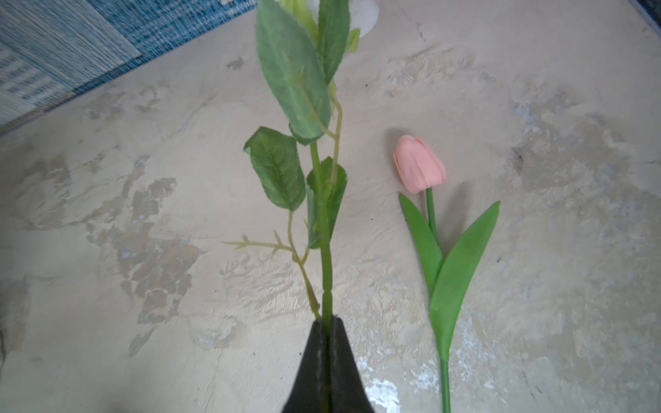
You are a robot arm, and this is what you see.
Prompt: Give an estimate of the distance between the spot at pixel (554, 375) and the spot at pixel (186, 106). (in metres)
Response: Looks like 0.422 meters.

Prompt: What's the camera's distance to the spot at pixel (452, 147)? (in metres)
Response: 0.209 meters or so.

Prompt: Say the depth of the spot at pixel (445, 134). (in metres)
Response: Depth: 0.213 meters.

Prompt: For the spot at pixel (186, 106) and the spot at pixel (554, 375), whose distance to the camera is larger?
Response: The spot at pixel (186, 106) is more distant.

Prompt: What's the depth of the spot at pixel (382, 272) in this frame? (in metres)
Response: About 0.198 meters.

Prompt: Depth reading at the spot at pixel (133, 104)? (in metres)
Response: The camera is 0.311 meters from the spot at pixel (133, 104).

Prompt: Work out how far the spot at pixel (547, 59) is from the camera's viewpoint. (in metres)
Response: 0.208 meters.

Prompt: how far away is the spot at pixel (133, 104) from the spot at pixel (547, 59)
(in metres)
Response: About 0.469 meters apart.

